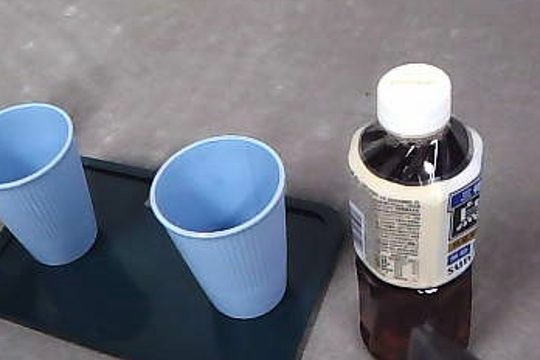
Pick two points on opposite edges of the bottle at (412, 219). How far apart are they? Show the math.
Actual size ≈ 5.8 cm
Edges: (351, 219), (477, 219)
Size in the image = 477 - 351 = 126 px
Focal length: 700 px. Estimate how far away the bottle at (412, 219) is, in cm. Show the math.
Depth = focal length · actual size / size in the image = 700 · 5.8 / 126 = 32.2 cm
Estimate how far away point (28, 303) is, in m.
0.516
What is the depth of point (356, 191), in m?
0.335
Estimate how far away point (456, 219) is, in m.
0.318
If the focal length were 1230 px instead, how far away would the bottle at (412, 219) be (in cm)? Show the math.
Depth = focal length · actual size / size in the image = 1230 · 5.8 / 126 = 56.6 cm
